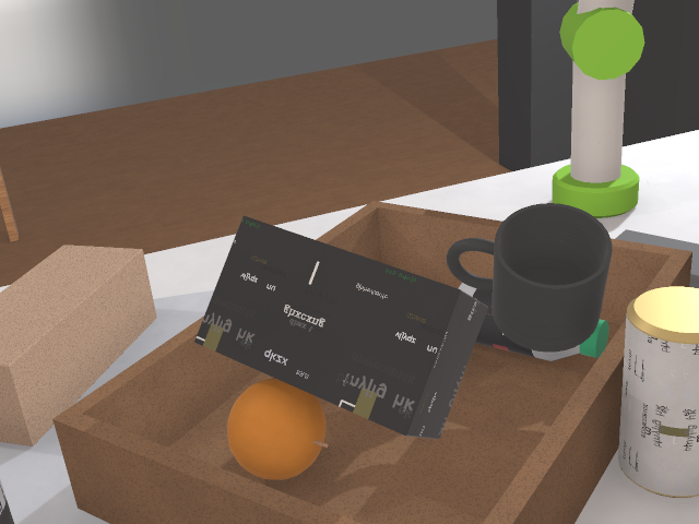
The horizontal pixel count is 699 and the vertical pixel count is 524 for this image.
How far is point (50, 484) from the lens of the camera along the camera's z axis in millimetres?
634

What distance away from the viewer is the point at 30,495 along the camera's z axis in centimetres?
62.5

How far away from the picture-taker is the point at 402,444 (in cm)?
63.7

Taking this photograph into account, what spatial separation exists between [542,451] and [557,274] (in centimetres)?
23.4

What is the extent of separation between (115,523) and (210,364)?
14.2 centimetres

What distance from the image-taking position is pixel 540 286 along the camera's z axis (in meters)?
0.61

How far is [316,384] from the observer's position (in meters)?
0.57

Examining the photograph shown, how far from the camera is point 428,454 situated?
2.050 feet

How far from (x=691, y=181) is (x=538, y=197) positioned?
0.18 m

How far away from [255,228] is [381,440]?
0.18 meters

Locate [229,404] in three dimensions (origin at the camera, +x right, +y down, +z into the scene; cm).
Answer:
(-9.5, 11.3, 70.1)

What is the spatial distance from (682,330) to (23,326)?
1.591ft

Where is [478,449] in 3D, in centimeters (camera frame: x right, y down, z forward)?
(9.1, 13.2, 62.6)

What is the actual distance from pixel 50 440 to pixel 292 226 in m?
0.42

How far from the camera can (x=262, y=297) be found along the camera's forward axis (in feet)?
1.97

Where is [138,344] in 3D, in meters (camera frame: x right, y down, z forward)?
(-0.193, 0.075, 0.805)

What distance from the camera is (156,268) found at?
37.45 inches

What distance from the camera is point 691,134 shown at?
3.877 ft
